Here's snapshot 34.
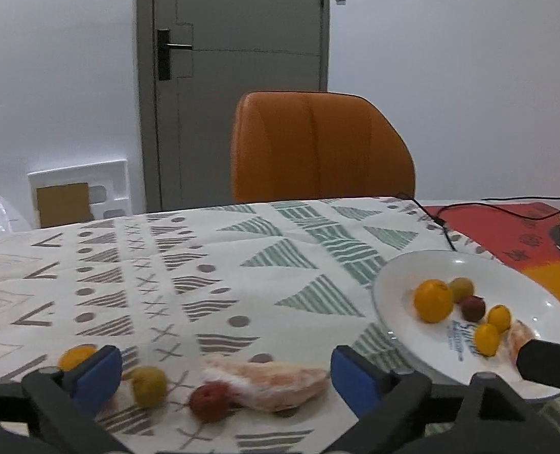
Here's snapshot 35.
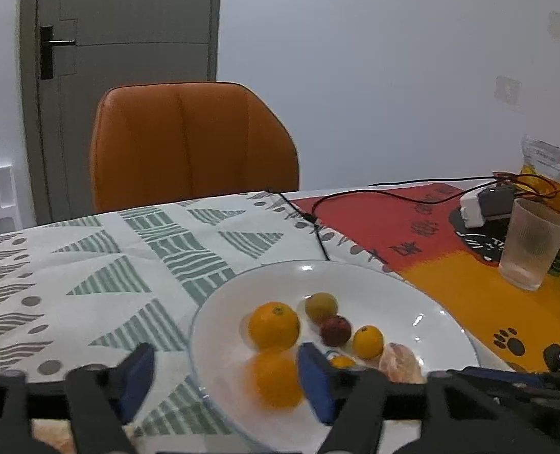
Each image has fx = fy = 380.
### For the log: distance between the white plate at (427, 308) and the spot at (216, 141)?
The distance separating the white plate at (427, 308) and the spot at (216, 141) is roughly 24.6 in.

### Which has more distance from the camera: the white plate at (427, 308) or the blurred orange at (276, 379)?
Of the two, the blurred orange at (276, 379) and the white plate at (427, 308), the farther is the white plate.

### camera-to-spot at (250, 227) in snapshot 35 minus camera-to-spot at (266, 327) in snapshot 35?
Behind the spot at (266, 327) in snapshot 35, at a greater camera distance, sits the spot at (250, 227) in snapshot 35, by 7.9 in.

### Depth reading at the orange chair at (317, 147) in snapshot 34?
The distance from the camera to the orange chair at (317, 147) in snapshot 34 is 33.6 in.

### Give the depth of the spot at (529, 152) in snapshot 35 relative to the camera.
The z-distance from the camera to the spot at (529, 152) in snapshot 35 is 24.2 in.

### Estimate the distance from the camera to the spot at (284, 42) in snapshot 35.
The spot at (284, 42) in snapshot 35 is at a depth of 48.7 in.

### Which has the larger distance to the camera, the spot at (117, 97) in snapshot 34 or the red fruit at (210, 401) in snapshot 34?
Measured from the camera, the farther of the spot at (117, 97) in snapshot 34 and the red fruit at (210, 401) in snapshot 34 is the spot at (117, 97) in snapshot 34.

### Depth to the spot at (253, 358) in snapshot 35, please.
The distance from the camera to the spot at (253, 358) in snapshot 35 comes out to 9.8 in.

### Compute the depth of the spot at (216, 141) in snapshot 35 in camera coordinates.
Measured from the camera, the spot at (216, 141) in snapshot 35 is 31.6 in away.

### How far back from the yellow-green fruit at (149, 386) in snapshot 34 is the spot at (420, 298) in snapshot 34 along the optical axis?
The difference in camera distance, the spot at (420, 298) in snapshot 34 minus the yellow-green fruit at (149, 386) in snapshot 34, is 3.8 in.

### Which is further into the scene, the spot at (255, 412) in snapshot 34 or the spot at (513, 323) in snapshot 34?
Seen from the camera, of the spot at (255, 412) in snapshot 34 and the spot at (513, 323) in snapshot 34 the further one is the spot at (513, 323) in snapshot 34.

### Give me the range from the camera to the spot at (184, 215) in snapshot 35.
The image puts the spot at (184, 215) in snapshot 35 at a depth of 18.9 in.

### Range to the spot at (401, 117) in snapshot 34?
The depth at the spot at (401, 117) in snapshot 34 is 51.4 in.

